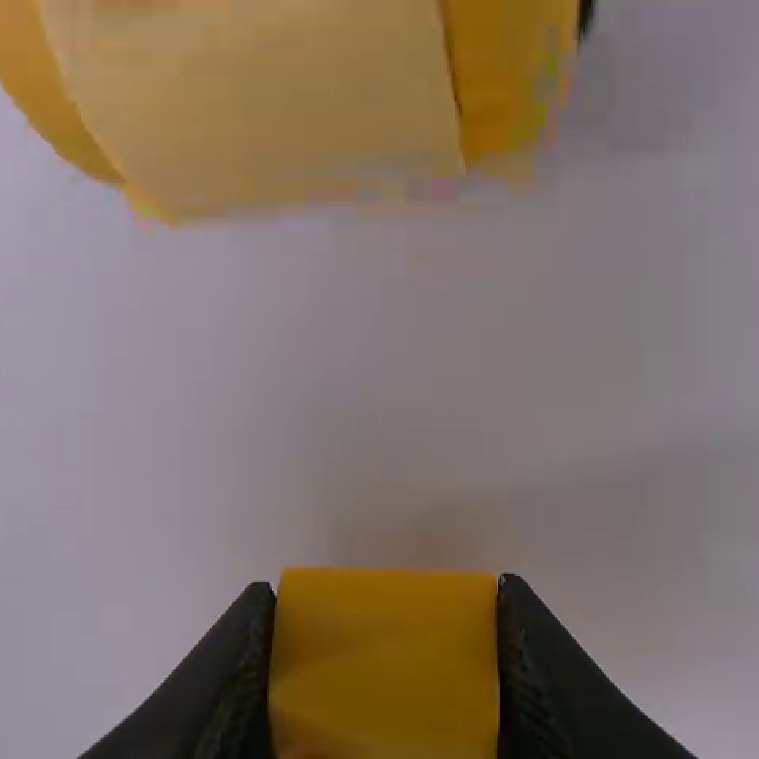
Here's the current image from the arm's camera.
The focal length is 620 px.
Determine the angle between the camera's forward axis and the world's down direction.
25 deg

